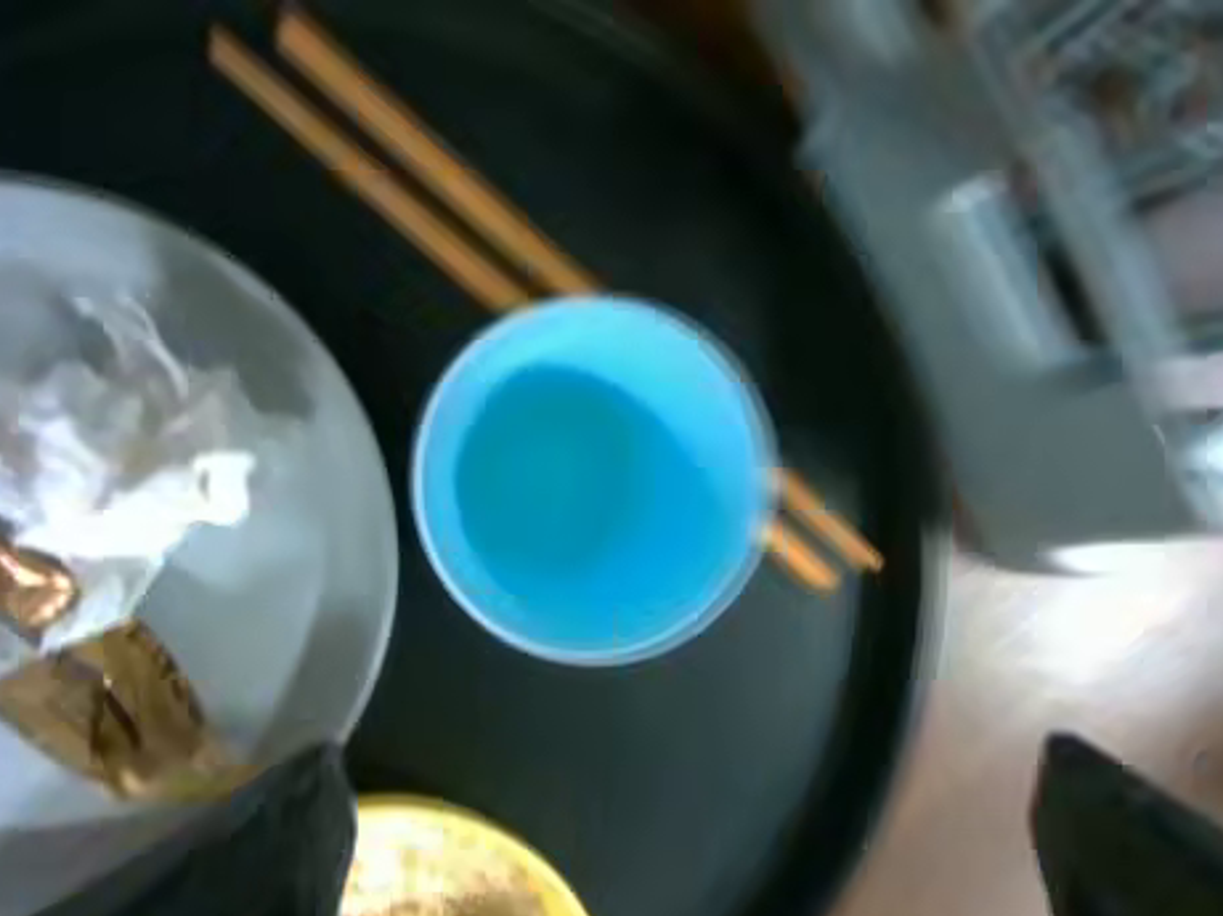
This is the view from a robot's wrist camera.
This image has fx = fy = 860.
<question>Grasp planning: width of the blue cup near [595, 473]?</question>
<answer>85 millimetres.</answer>
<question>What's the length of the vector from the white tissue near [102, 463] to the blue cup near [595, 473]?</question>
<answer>145 millimetres.</answer>
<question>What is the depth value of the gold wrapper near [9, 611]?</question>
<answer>235 millimetres.</answer>
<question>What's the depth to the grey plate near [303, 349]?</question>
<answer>257 millimetres.</answer>
